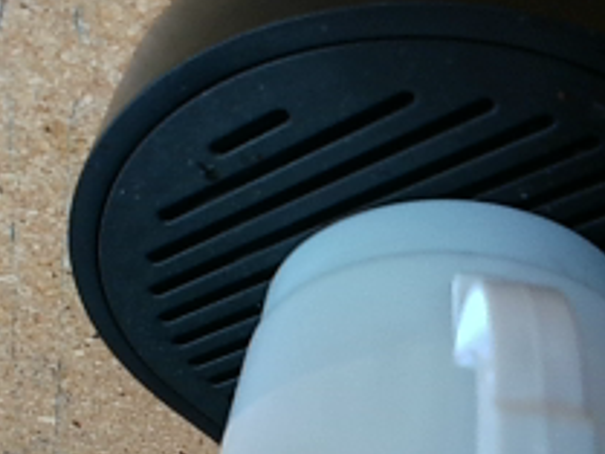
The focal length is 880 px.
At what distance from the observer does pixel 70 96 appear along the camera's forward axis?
16.7 centimetres

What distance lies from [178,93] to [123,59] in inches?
1.53

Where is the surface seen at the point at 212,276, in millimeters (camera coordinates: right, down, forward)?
(-15, 8, 151)

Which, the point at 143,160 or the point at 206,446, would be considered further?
the point at 206,446

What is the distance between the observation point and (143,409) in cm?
23.9

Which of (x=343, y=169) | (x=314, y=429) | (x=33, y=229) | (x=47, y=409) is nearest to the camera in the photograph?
(x=314, y=429)

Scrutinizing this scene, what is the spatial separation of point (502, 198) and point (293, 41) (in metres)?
0.039

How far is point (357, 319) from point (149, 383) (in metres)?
0.070

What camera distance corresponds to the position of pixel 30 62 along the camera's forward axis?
0.163 metres

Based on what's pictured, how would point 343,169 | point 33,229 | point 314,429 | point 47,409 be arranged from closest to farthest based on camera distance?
point 314,429
point 343,169
point 33,229
point 47,409

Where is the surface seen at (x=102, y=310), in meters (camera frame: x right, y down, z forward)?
(-0.036, 0.015, 0.161)

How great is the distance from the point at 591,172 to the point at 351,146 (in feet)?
0.111

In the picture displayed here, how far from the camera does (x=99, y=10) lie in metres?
0.153

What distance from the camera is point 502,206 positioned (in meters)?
0.131

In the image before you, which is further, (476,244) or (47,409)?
(47,409)

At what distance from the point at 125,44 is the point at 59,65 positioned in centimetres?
1.4

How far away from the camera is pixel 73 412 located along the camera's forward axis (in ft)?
0.801

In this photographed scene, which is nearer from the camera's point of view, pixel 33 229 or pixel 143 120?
pixel 143 120

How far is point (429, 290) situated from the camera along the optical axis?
0.120 meters

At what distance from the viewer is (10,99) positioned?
16.9 centimetres

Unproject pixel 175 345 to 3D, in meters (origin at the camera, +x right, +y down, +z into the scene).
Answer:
(-0.024, 0.022, 0.166)

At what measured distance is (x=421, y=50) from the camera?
11.5cm
